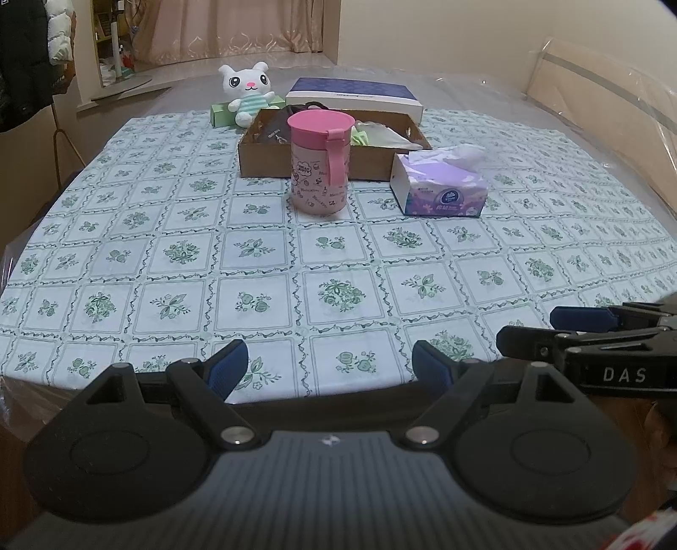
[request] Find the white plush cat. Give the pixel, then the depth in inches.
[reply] 246,89, 25.3 inches
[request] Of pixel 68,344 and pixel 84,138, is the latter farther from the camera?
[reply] Yes
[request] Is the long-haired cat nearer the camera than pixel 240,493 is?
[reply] This photo doesn't show any long-haired cat.
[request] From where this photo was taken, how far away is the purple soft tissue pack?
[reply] Approx. 17.0 inches
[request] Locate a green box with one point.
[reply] 220,114
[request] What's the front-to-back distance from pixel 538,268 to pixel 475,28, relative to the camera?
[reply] Approx. 32.5 inches
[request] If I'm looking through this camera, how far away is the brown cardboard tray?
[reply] Approx. 19.7 inches
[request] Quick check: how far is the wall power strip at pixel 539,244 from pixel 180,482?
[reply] I can't answer that: there isn't a wall power strip in the photo.
